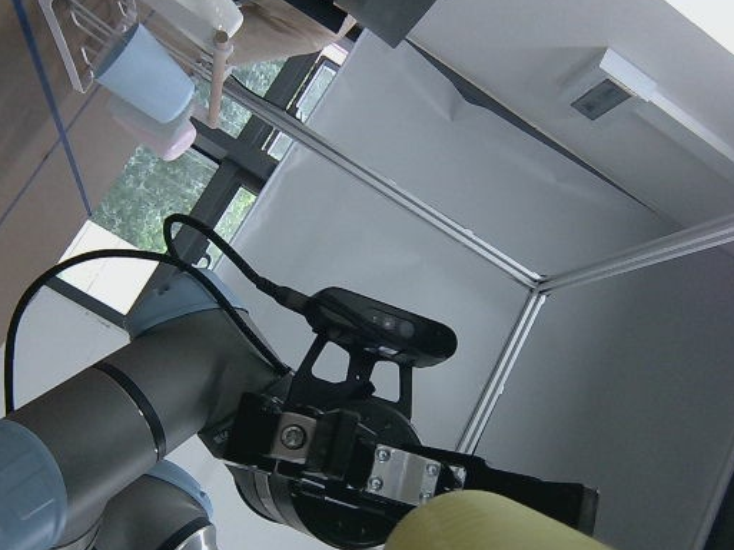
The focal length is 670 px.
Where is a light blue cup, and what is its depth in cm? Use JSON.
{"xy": [140, 70], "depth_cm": 67.1}
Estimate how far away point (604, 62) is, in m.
2.44
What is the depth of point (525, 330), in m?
1.48
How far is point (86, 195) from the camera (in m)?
1.19
